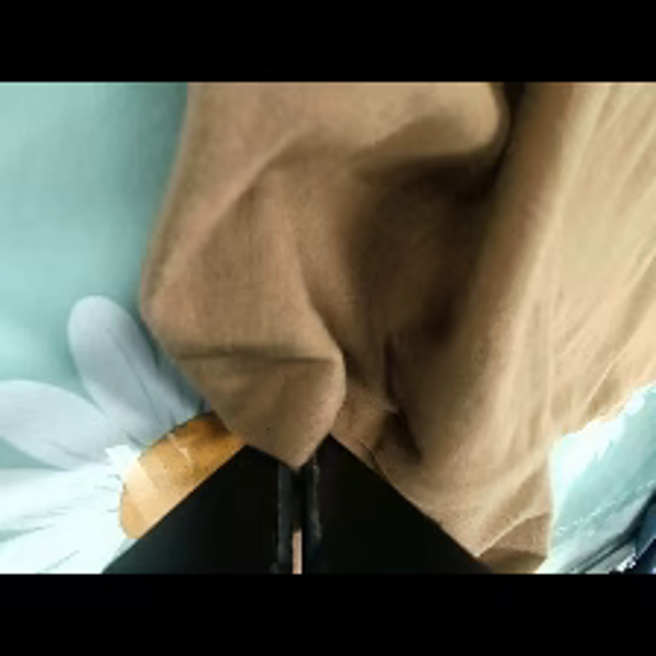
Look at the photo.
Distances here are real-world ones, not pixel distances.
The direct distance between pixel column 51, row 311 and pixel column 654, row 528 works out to 72 centimeters.
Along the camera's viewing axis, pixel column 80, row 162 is 11 centimeters out.
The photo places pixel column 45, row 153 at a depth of 10 centimeters.
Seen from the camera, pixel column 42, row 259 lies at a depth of 11 centimeters.
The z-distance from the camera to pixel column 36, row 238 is 11 centimeters.
